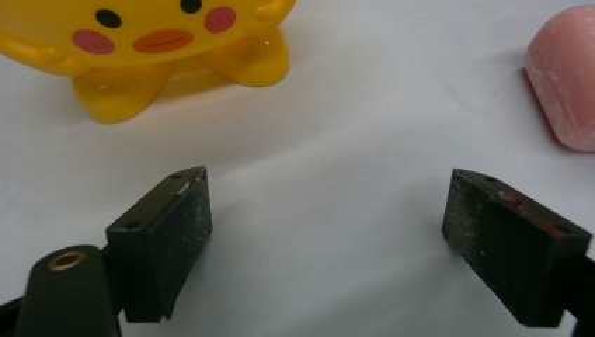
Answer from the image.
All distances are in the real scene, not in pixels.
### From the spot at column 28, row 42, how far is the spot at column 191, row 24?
44 mm.

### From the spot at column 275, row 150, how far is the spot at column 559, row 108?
107 mm.

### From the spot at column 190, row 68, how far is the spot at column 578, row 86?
149 mm.

